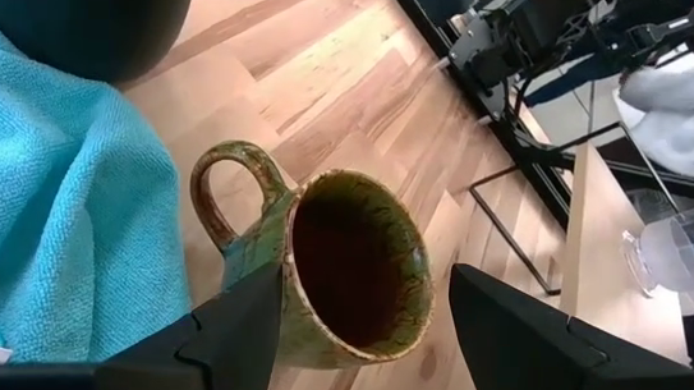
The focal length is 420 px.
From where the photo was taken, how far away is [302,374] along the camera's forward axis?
291 millimetres

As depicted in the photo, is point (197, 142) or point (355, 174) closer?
point (355, 174)

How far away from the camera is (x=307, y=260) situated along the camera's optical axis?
275 mm

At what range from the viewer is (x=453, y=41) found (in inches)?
25.50

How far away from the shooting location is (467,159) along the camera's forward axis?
0.57m

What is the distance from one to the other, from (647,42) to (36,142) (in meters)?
0.58

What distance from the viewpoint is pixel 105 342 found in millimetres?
204

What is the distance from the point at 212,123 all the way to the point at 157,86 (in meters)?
0.05

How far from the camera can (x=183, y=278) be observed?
0.24 meters

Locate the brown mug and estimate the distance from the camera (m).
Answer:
[334, 273], 0.278 m

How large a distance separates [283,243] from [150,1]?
0.14 m

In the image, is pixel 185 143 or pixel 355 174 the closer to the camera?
pixel 355 174

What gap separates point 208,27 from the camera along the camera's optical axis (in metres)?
0.35

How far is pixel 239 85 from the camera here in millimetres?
351

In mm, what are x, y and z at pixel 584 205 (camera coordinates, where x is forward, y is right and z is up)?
(357, 203, -9)

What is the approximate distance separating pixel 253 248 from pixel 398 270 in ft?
0.30

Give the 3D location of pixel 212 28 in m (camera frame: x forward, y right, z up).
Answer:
(0.355, -0.115, 0.142)

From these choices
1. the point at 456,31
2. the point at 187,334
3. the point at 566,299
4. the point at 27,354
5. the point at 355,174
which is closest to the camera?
the point at 187,334
